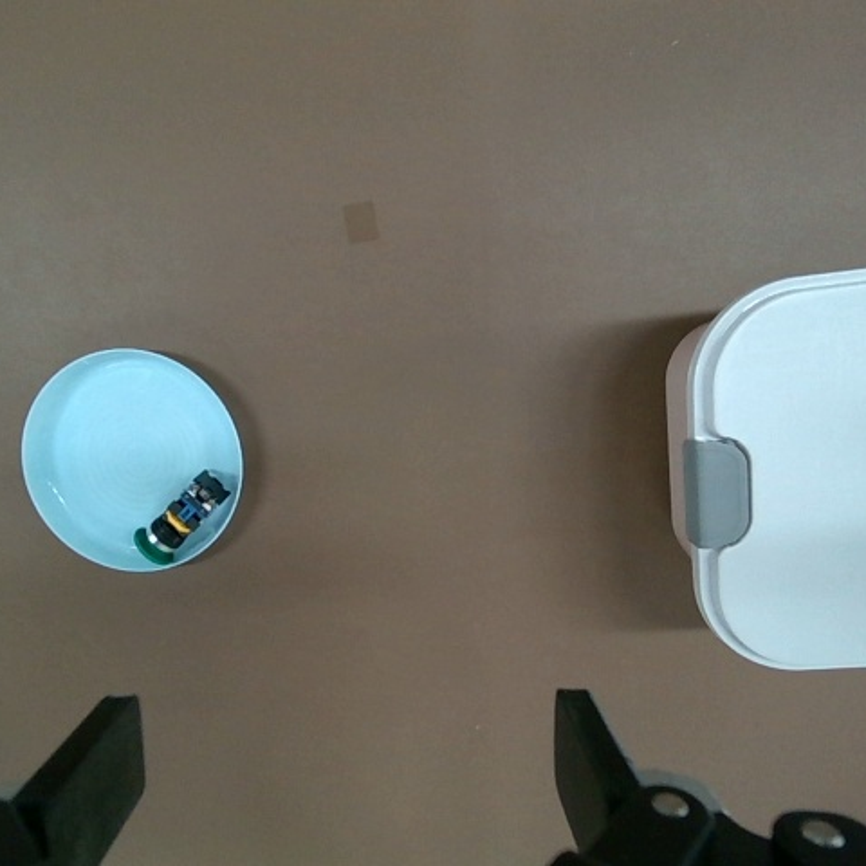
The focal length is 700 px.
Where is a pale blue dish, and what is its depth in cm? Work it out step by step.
Position in the image: (101, 435)
Endpoints: (132, 349), (132, 571)
Apparent size = 571 - 349 = 222 px
Actual size ≈ 18.5 cm
Depth = focal length × actual size / apparent size = 700 × 18.5 / 222 = 58.3 cm
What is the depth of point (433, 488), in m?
0.57
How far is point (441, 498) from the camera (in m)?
0.57
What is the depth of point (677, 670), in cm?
58.4
